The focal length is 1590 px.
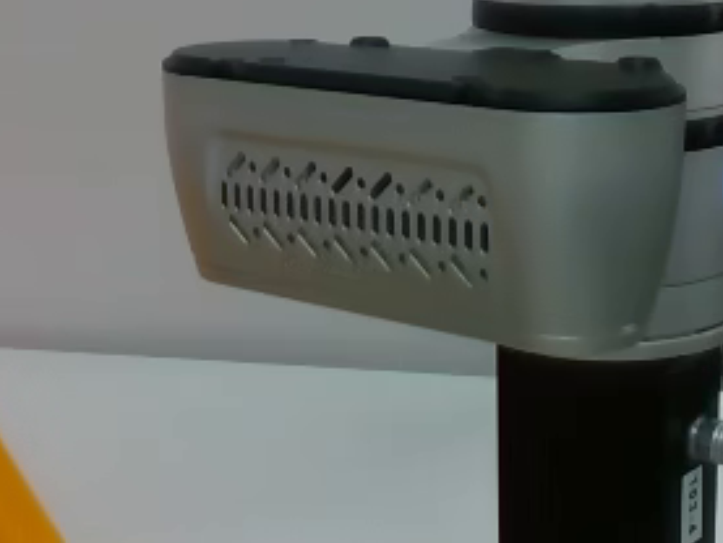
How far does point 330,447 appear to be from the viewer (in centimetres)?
67.6

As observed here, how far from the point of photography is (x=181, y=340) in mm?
793

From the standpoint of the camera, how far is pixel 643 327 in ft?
0.897

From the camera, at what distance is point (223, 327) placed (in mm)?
788

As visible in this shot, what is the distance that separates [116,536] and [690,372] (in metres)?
0.349

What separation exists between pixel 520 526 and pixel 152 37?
477 mm

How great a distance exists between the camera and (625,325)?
0.882ft

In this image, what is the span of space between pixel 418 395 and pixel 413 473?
0.085 meters

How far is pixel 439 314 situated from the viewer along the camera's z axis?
0.279 metres

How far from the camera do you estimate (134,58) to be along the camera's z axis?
0.753 m

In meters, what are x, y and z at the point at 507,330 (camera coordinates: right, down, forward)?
(0.025, 0.010, 0.271)

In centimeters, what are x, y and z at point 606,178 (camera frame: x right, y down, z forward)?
(4.0, -1.5, 25.7)

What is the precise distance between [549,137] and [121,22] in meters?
0.523

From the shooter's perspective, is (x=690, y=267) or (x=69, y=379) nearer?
(x=690, y=267)

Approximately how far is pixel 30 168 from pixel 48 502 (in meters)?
0.209

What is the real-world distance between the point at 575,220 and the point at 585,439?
0.200ft

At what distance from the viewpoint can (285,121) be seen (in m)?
0.286

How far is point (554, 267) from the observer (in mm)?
262

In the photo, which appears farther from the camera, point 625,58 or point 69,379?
point 69,379

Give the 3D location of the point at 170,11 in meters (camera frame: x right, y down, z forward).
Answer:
(-0.088, -0.121, 0.744)
